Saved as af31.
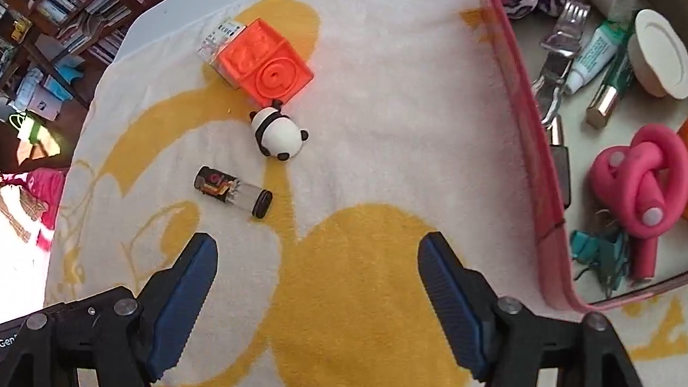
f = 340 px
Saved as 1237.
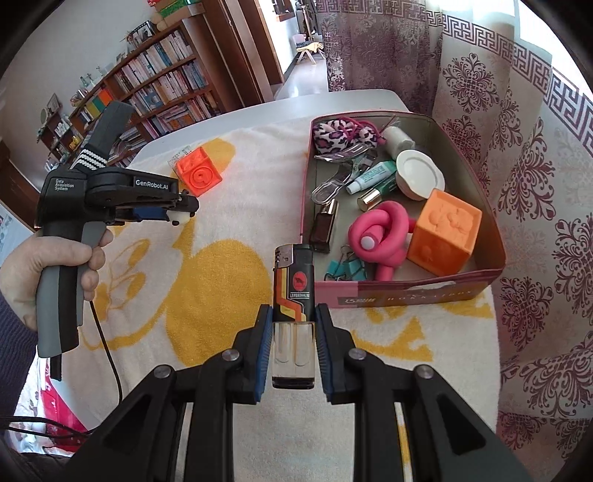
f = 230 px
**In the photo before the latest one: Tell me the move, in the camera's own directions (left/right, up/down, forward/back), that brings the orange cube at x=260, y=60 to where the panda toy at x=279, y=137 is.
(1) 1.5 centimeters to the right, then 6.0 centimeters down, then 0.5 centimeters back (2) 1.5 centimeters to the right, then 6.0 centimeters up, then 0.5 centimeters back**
1

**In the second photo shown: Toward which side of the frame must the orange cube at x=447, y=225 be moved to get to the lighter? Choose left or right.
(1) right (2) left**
2

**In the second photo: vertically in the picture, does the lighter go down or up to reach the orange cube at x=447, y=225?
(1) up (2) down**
1

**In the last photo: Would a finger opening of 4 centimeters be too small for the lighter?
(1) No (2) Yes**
1

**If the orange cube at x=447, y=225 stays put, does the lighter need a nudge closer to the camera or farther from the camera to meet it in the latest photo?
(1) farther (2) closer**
1

